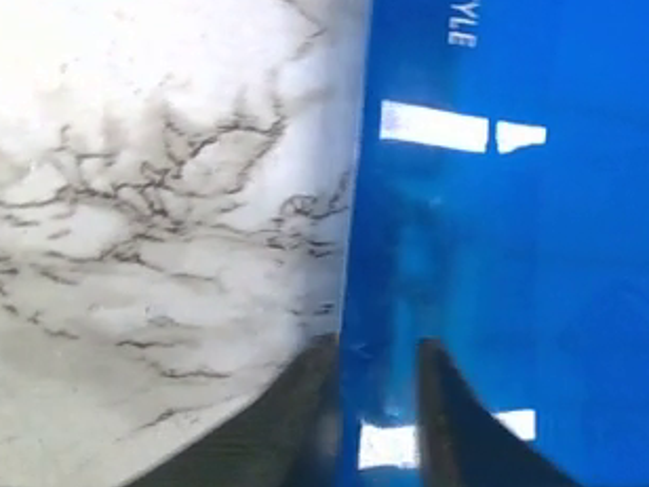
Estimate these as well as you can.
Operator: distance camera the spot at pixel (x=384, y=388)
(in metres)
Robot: I'd estimate 0.224 metres.
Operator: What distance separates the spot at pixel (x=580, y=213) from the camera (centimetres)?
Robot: It's 24.3 centimetres away.
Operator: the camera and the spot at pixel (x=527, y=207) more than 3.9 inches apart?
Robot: Yes
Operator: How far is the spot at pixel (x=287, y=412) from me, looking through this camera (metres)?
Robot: That's 0.107 metres.
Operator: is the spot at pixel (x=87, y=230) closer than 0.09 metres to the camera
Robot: No
